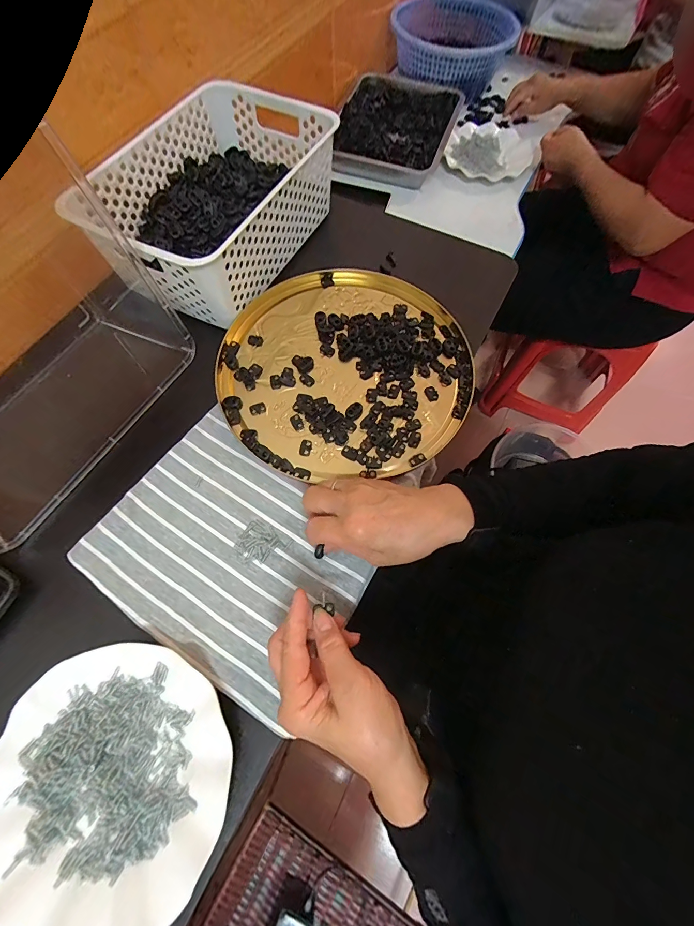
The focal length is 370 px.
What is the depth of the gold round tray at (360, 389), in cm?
43.9
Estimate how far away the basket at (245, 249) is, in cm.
47.8
